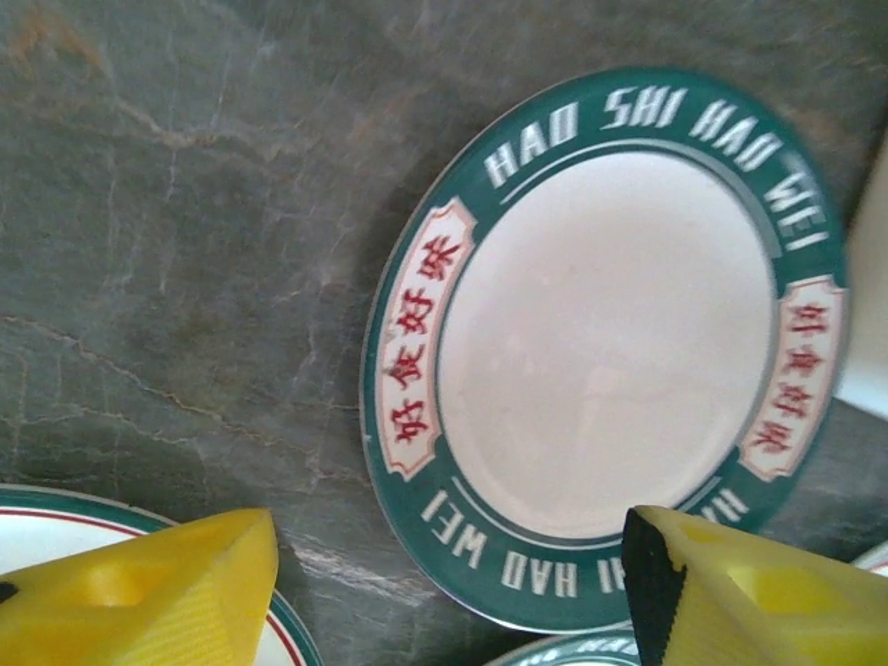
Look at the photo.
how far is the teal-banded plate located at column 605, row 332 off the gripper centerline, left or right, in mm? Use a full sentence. With respect to the gripper tips, the lateral displacement of the teal-banded plate located at column 605, row 332 is 53 mm right.
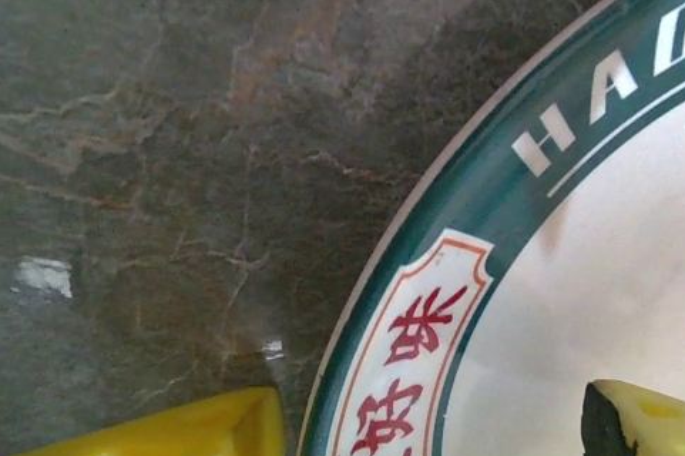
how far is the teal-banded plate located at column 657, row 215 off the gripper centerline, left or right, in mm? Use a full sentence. With respect to the gripper tips, the lateral displacement of the teal-banded plate located at column 657, row 215 is 37 mm right.
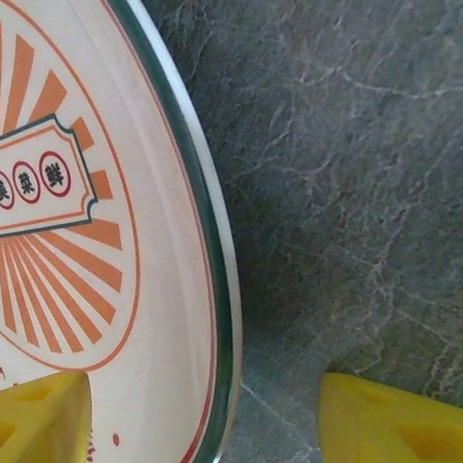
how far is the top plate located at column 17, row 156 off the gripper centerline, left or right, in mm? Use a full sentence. With respect to the gripper tips, the lateral displacement of the top plate located at column 17, row 156 is 49 mm left.
